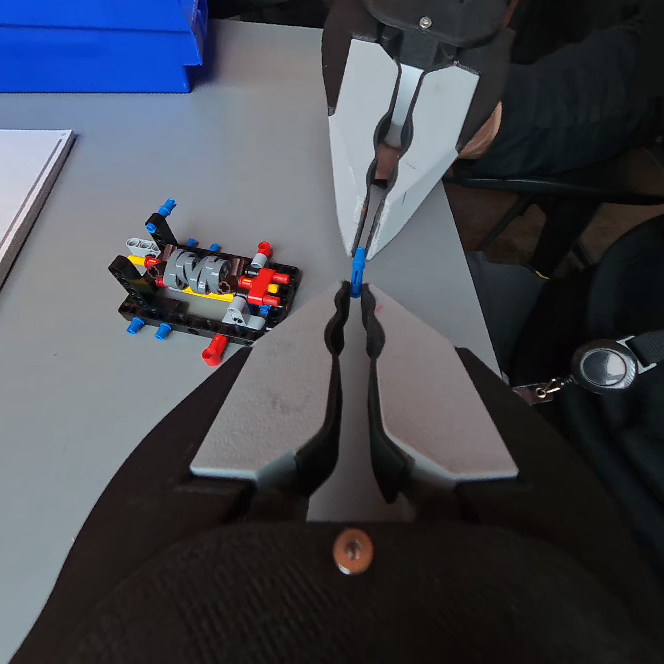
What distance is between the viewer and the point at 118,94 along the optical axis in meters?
0.324

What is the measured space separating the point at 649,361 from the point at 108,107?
45.9cm

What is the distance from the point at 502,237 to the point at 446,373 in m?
1.351

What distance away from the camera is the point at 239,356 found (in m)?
0.095

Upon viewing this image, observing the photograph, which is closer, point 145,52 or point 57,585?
point 57,585

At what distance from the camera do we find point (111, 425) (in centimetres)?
17.1

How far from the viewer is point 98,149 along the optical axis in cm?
27.9

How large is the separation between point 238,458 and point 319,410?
0.019 m

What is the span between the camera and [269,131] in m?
0.304

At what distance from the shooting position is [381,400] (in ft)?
0.261

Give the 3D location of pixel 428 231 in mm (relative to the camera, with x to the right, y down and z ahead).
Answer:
(74, -77, 246)

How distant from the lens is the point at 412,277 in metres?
0.223

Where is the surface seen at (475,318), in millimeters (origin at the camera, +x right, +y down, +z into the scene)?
(93, -10, 208)

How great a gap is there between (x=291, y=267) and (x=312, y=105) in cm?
22.5

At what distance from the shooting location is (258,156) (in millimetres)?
284

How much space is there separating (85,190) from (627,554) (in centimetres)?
33.2

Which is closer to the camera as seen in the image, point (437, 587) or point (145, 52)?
point (437, 587)

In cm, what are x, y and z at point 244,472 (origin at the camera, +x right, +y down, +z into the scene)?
(-1.6, 2.6, 6.7)

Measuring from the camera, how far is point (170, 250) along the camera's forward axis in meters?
0.192

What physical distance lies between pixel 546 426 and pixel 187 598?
0.233ft
